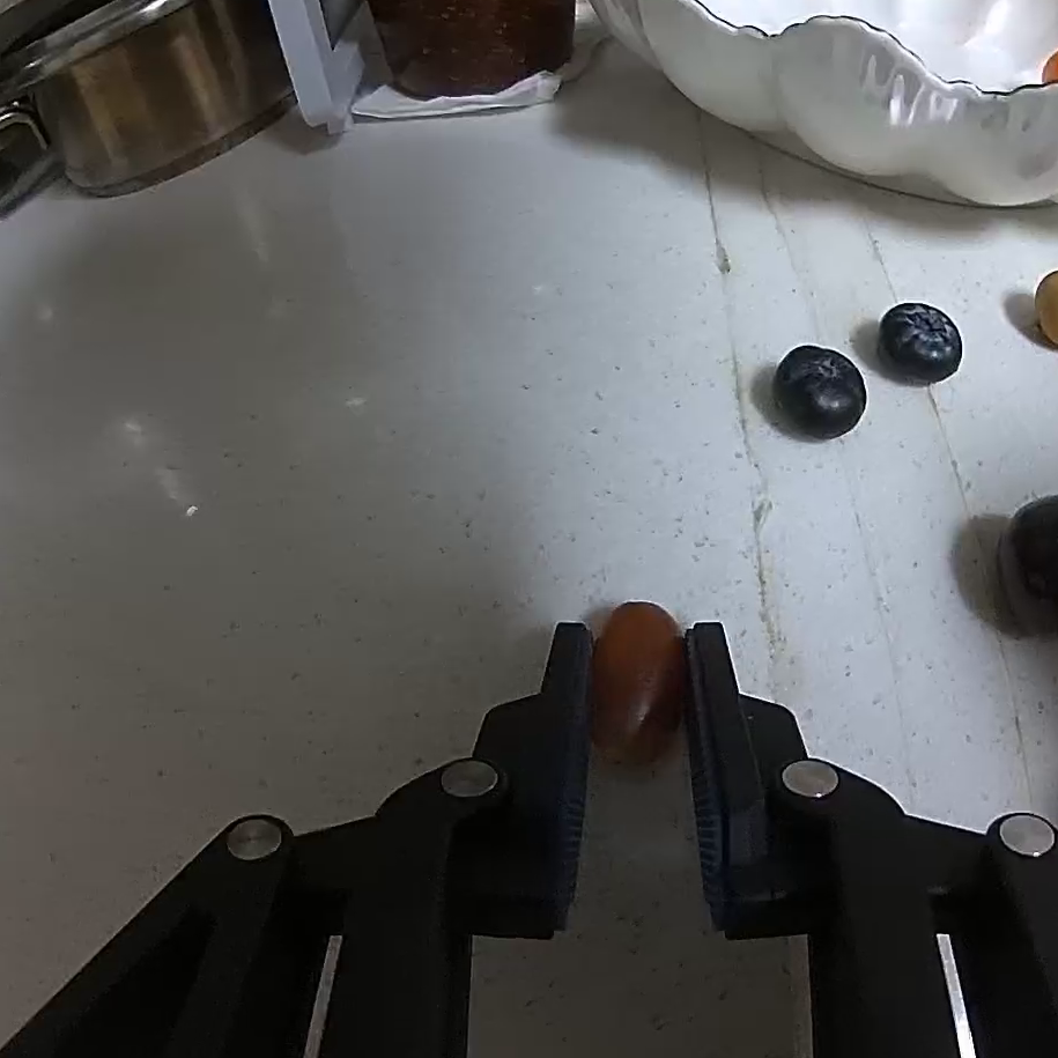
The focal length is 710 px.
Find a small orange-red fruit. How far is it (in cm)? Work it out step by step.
Position in the image: (640, 689)
Opposite edges: (638, 601), (638, 763)
Span in the image = 763 - 601 = 162 px
True span ≈ 2.8 cm
Distance from the camera = focal length · true span / span in the image = 710 · 2.8 / 162 = 12.3 cm
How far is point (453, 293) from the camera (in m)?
0.194
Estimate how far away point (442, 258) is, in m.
0.205
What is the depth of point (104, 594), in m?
0.138
